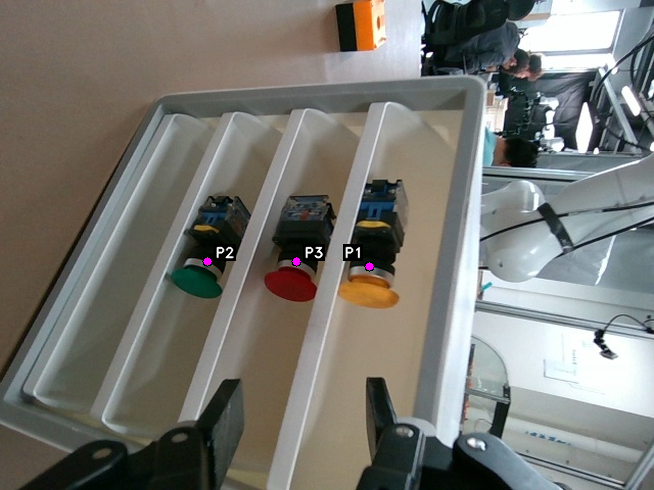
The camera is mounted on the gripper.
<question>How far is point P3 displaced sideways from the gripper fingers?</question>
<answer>To line the gripper up with point P3, it needs to move 1.3 cm left.</answer>
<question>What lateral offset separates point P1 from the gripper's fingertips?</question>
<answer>Lining my fingers up with point P1 takes a sideways move of 3.4 cm right.</answer>
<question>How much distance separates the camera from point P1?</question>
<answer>Measured from the camera, point P1 is 23.9 cm away.</answer>
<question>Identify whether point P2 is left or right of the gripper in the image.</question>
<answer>To bring the tool in line with point P2, nudge it left.</answer>
